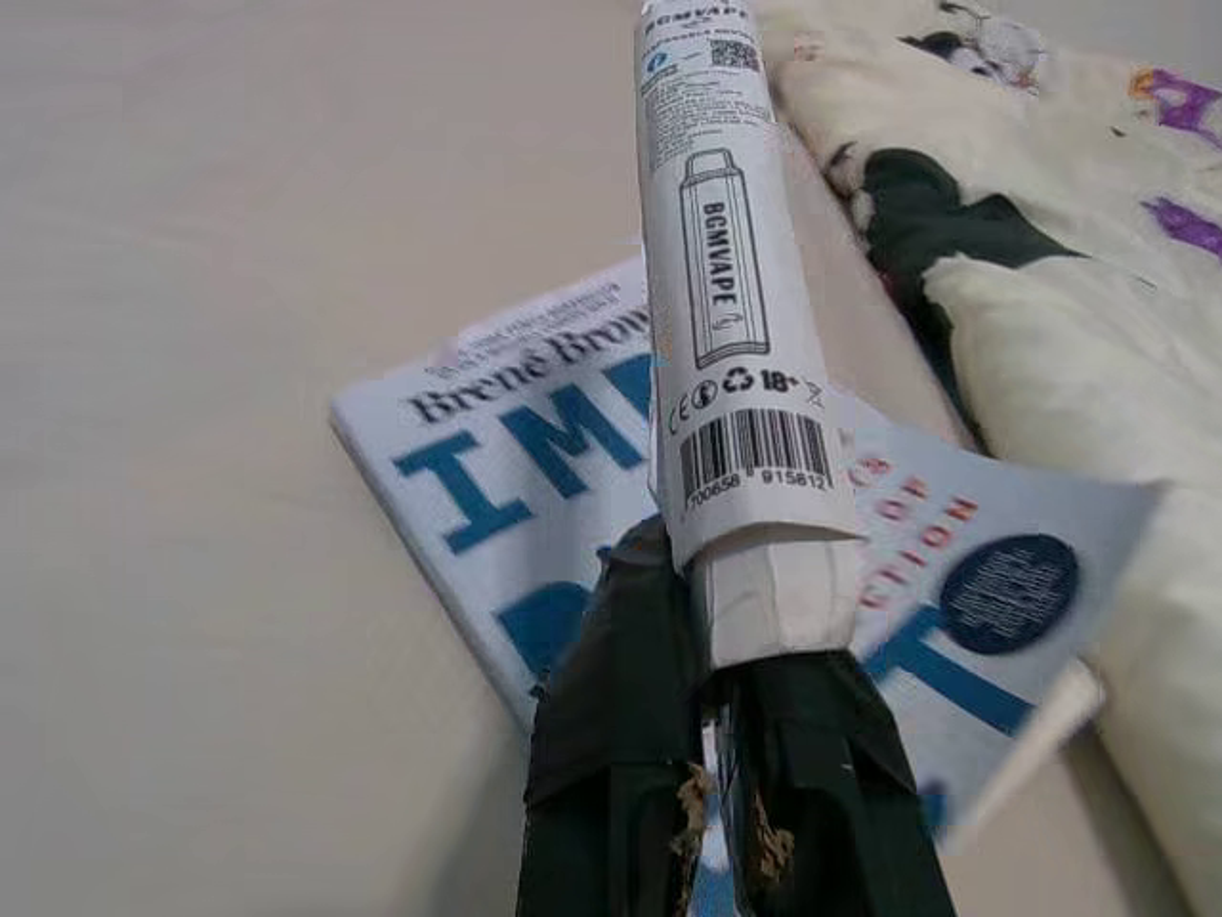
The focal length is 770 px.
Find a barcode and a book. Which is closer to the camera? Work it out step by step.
Barcode: at (757, 438), depth ≈ 8.7 cm
Book: at (503, 447), depth ≈ 21.3 cm
Comparison: 8.7 < 21.3
Closer to the camera: barcode
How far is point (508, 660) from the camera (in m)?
0.17
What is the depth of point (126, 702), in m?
0.15
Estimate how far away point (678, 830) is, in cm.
6.4
